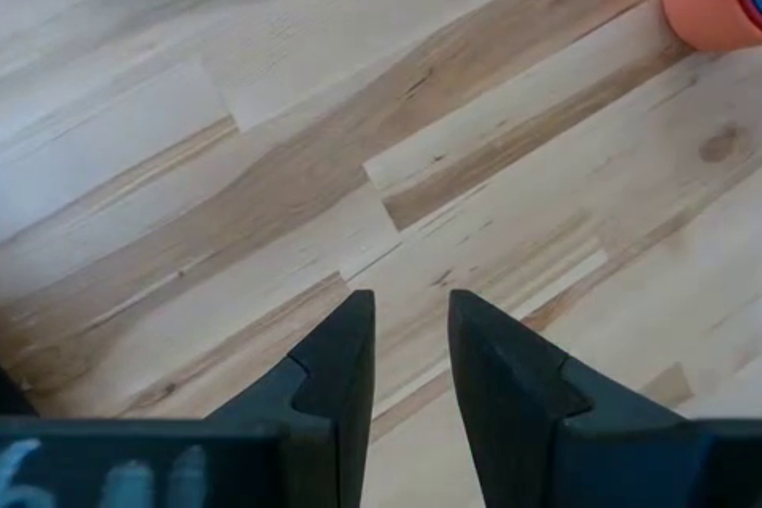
**Question:** left shift needed to align gripper with the orange cup?
(A) No
(B) Yes
**Answer:** A

**Question:** Find the distance between the orange cup and the camera.
(A) 58.4 centimeters
(B) 233.2 centimeters
(C) 29.2 centimeters
(D) 116.6 centimeters
**Answer:** C

